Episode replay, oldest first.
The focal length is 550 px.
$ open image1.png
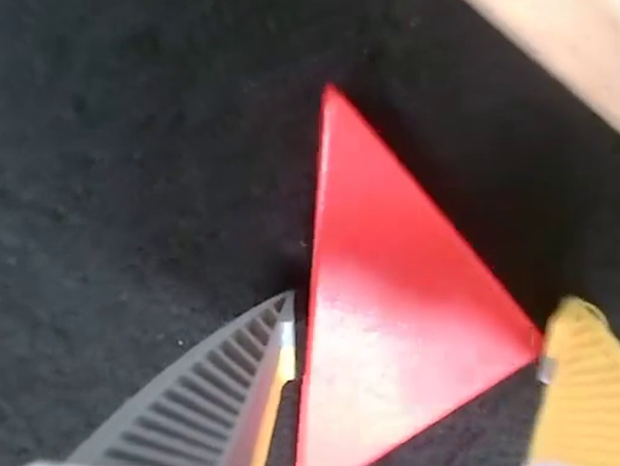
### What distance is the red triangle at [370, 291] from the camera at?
0.109 m

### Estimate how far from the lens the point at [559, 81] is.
0.094 m

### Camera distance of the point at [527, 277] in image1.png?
0.112 m

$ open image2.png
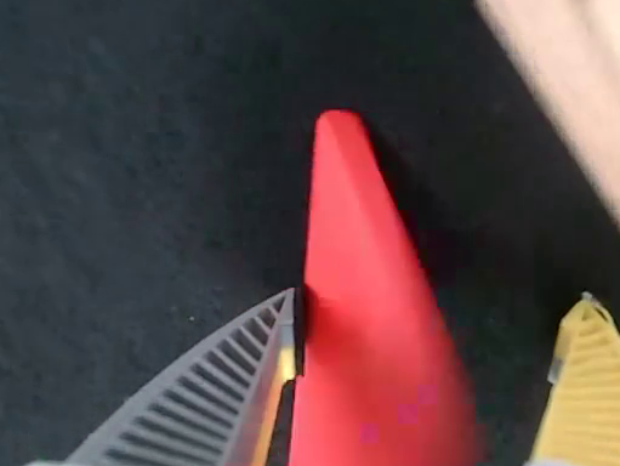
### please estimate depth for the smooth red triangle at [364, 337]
0.108 m

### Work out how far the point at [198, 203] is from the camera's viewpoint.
0.116 m

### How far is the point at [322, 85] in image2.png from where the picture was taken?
0.107 m

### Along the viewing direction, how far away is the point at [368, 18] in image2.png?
0.102 m

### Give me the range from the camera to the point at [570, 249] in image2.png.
0.113 m

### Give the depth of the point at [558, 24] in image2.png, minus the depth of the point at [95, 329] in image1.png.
-0.021 m

